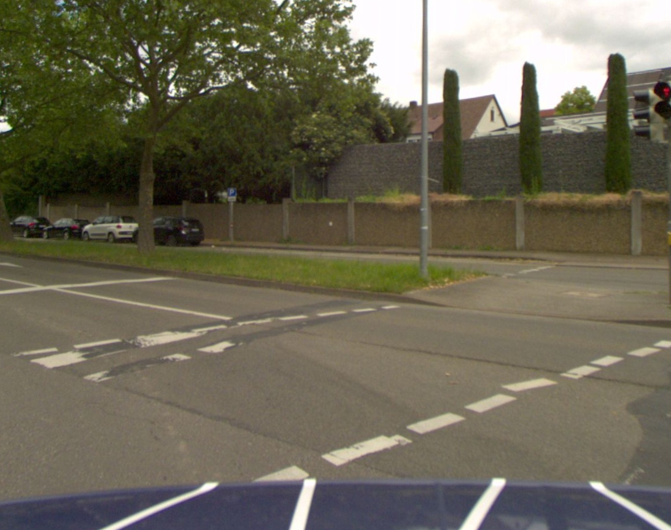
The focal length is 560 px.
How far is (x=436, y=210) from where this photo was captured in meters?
24.6

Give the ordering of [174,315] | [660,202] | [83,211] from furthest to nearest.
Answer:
[83,211], [660,202], [174,315]

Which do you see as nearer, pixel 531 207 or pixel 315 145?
pixel 531 207

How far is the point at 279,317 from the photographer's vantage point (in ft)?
29.7

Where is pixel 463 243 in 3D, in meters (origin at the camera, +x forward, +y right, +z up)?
(24.23, 5.37, 0.98)

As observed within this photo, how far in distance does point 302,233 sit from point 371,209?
4140mm

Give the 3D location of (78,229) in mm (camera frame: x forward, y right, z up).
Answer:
(34556, -16357, 2296)

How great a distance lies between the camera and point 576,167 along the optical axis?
24411 millimetres

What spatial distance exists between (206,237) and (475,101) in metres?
38.8

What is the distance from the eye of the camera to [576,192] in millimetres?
24597

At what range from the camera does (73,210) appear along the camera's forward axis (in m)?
40.8

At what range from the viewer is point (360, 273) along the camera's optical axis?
1336 centimetres

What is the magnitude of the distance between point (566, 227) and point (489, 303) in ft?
43.8

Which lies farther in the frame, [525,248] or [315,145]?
[315,145]

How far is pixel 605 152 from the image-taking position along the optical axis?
23763 millimetres

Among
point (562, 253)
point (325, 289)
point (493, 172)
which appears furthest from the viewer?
point (493, 172)

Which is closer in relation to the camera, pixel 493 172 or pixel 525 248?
pixel 525 248

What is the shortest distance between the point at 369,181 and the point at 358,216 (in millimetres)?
3587

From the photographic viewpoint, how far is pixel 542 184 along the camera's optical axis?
79.1 feet

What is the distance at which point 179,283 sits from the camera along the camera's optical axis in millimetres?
13523

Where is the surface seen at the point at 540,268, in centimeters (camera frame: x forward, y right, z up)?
(1841, 652, -3)

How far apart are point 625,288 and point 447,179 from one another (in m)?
14.2

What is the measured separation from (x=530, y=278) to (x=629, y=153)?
35.9ft
